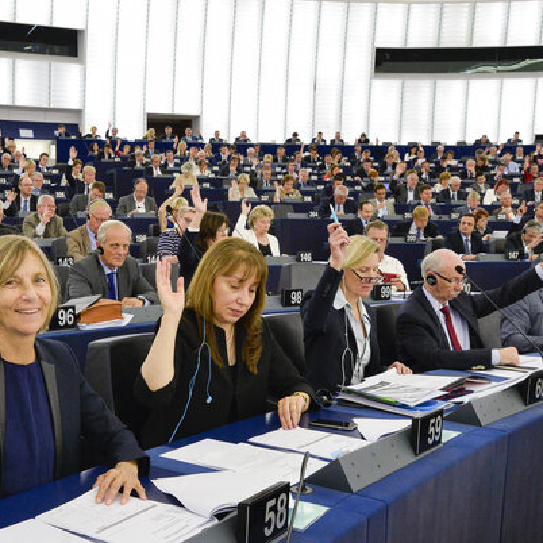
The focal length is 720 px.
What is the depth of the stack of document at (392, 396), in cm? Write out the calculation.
Edge pixels: (336, 394), (453, 404)
Actual span ≈ 35.8 cm
Span in pixels = sqrt((453 - 336)^2 + (404 - 394)^2) = 117 px
Distance from the camera = focal length * actual span / span in pixels = 720 * 35.8 / 117 = 220.3 cm
